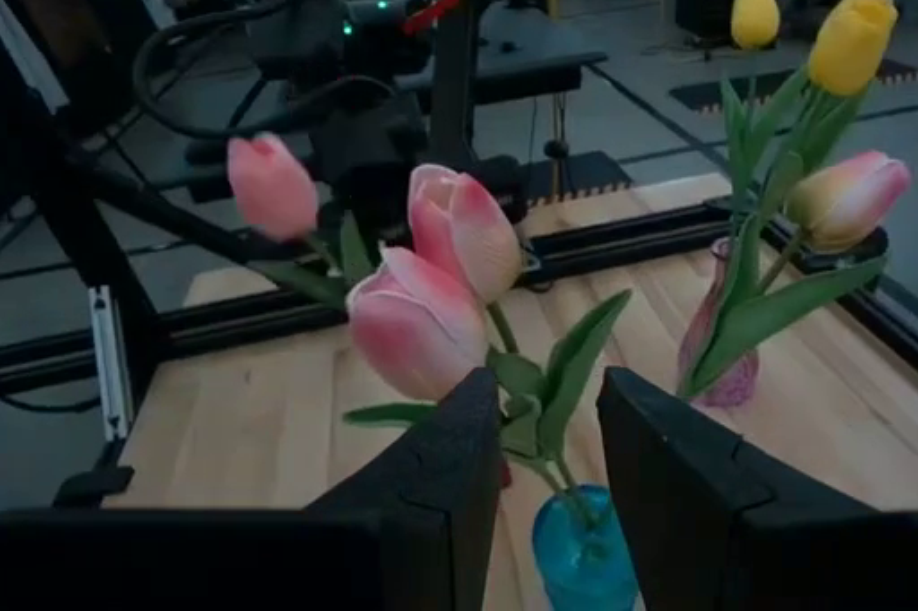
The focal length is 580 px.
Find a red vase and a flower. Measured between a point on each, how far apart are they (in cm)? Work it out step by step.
Red vase: pixel (732, 389), depth ≈ 50.2 cm
Flower: pixel (840, 201), depth ≈ 22.1 cm
Gap in the image plane ≈ 13.9 cm
Depth gap = 50.2 - 22.1 = 28.1 cm
Straight-line distance = √(gap in the image plane² + depth gap²) = √(13.9² + 28.1²) = 31.3 cm
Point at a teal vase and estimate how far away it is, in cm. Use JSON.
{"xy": [580, 556], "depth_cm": 32.4}
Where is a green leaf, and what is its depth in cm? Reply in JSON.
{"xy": [289, 276], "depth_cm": 31.4}
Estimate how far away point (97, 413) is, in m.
0.60
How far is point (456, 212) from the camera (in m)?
0.16
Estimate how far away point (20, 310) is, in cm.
230.1
